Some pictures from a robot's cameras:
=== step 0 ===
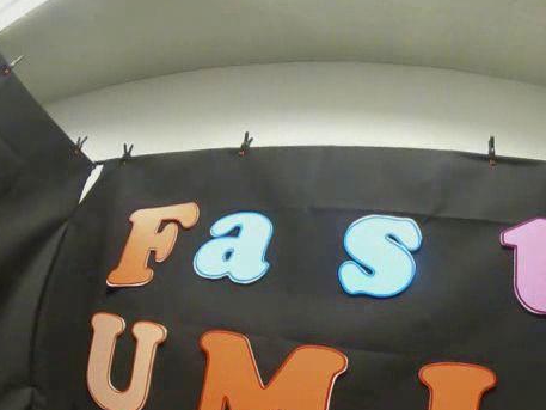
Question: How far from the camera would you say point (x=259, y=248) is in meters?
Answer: 0.982 m

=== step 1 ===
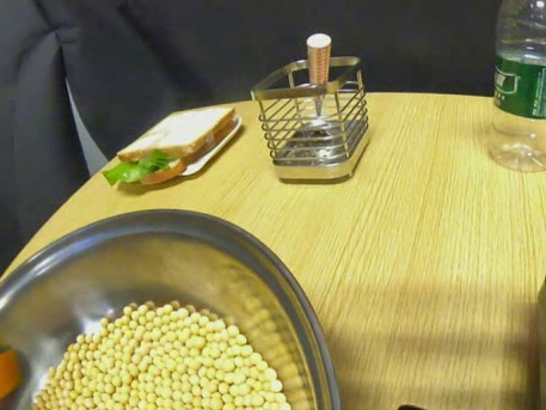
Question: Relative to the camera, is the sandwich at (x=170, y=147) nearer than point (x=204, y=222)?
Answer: Nope

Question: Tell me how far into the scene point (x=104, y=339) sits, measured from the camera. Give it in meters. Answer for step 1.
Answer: 0.232 m

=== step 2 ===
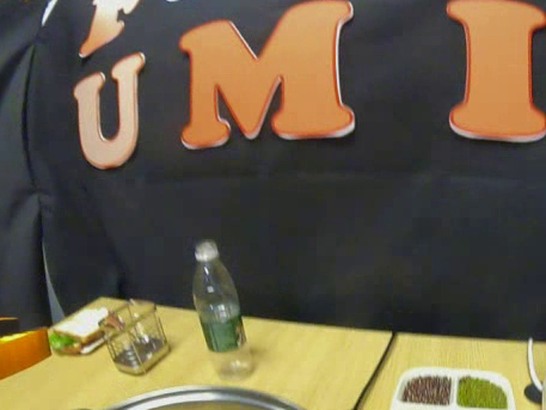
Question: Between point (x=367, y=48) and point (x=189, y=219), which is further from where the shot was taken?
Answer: Point (x=189, y=219)

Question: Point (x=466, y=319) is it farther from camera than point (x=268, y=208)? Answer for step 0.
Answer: Nope

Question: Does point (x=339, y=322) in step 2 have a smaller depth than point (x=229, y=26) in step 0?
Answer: Yep

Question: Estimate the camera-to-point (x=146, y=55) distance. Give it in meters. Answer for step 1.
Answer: 0.712 m

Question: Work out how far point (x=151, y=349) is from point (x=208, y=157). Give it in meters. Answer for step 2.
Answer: 0.428 m

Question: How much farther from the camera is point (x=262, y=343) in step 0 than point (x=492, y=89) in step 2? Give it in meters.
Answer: 0.309 m

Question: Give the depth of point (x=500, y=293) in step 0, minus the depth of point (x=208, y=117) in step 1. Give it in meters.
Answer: 0.236 m

